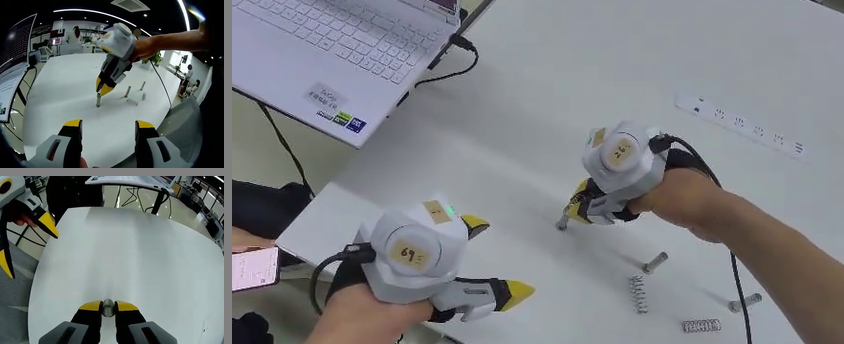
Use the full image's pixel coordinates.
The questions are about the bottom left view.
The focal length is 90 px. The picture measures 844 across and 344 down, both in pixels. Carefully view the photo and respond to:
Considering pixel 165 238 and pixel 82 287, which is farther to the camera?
pixel 165 238

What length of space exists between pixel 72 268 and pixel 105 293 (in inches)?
3.78

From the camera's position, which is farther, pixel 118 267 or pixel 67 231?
pixel 67 231

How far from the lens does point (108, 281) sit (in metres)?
0.197

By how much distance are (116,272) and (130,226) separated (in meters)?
0.168

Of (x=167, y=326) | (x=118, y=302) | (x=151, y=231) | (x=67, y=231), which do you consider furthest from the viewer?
(x=151, y=231)

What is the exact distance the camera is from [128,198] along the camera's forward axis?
190.0cm

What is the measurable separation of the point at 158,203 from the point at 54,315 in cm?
63.0

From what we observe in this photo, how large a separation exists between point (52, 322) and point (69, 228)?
0.916 ft

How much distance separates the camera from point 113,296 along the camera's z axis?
182 mm

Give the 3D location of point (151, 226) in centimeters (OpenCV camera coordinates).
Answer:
(14.0, -11.9, 29.2)

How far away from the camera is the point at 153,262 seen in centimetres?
22.5

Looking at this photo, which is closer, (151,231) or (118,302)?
(118,302)

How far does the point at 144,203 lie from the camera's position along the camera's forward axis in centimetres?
185.9

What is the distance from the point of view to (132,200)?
6.124 ft

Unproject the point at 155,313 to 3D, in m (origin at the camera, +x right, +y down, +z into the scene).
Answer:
(0.101, 0.121, 0.166)

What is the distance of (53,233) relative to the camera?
0.121m

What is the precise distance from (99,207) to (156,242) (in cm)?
25.7

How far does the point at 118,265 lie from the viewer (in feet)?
0.706

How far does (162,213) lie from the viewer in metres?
1.765

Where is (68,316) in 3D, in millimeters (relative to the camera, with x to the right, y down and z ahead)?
(-92, 123, 152)

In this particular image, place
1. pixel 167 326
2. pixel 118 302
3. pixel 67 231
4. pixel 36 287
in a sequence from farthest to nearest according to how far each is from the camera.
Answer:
1. pixel 67 231
2. pixel 36 287
3. pixel 167 326
4. pixel 118 302

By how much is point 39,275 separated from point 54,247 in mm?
92
